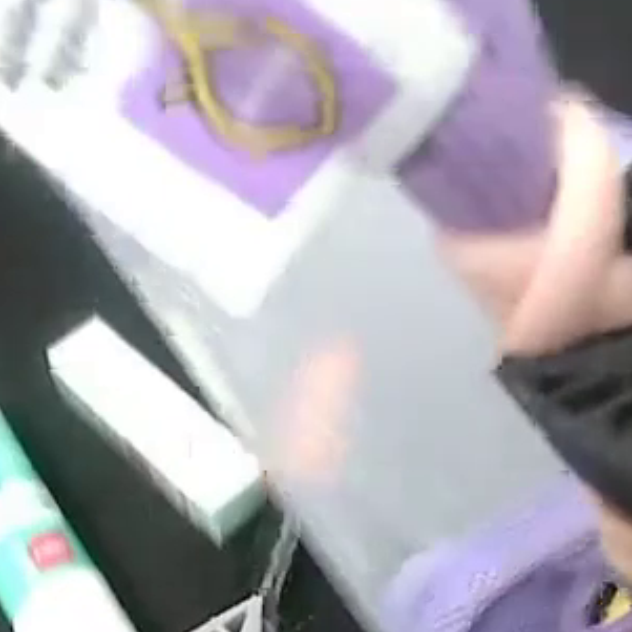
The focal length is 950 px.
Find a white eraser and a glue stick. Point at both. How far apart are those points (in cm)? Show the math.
White eraser: at (162, 429), depth: about 21.9 cm
Glue stick: at (15, 544), depth: about 20.0 cm
Difference in the image plane: about 3.6 cm
Depth difference = 21.9 - 20.0 = 1.9 cm
Distance = sqrt(difference in the image plane^2 + depth difference^2) = sqrt(3.6^2 + 1.9^2) = 4.1 cm
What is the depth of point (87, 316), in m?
0.261
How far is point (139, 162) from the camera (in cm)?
8.1
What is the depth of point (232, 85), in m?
0.074
